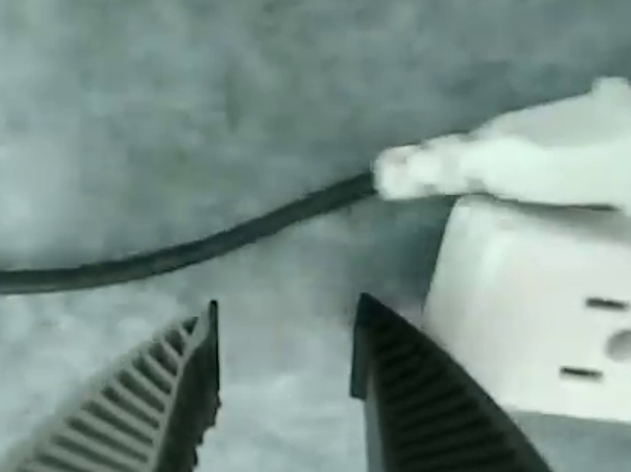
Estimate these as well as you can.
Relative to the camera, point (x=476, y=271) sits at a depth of 120 mm.
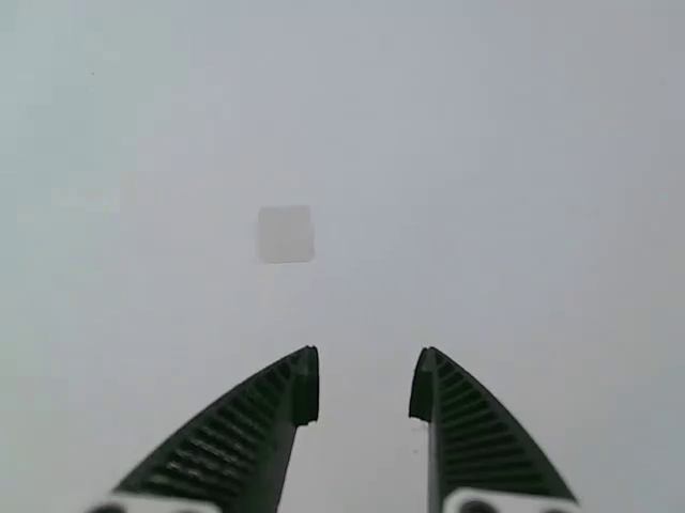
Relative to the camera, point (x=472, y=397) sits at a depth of 100 mm.
